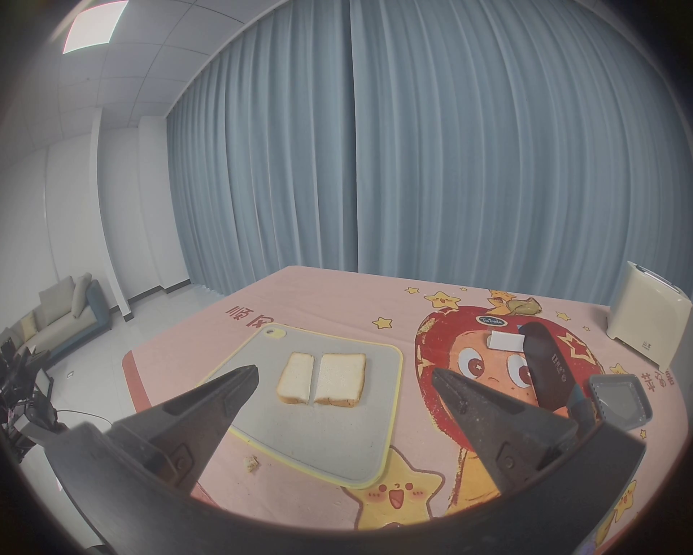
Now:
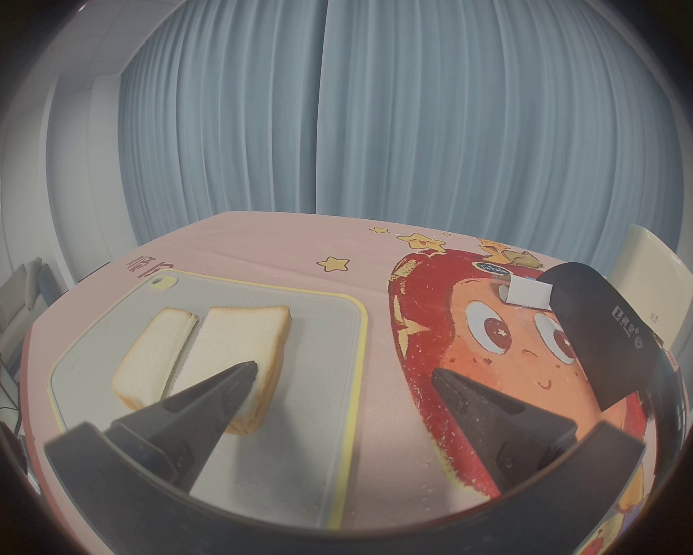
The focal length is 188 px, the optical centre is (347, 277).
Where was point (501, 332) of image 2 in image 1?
[478, 366]
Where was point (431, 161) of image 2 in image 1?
[456, 211]
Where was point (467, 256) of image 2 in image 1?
[474, 311]
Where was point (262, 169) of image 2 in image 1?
[309, 218]
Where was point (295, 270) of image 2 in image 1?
[360, 327]
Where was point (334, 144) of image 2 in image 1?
[371, 200]
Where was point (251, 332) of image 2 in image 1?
[349, 366]
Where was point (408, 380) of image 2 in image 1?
[420, 388]
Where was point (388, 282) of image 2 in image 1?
[415, 336]
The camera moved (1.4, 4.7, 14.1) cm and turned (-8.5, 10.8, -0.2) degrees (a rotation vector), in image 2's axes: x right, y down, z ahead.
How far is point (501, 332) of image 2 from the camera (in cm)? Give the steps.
Match in image 1: (478, 366)
Lens distortion: too large to triangulate
Estimated depth ≈ 12.3 cm
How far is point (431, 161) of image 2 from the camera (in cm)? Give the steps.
Match in image 1: (456, 211)
Lens distortion: too large to triangulate
Estimated depth ≈ 62.7 cm
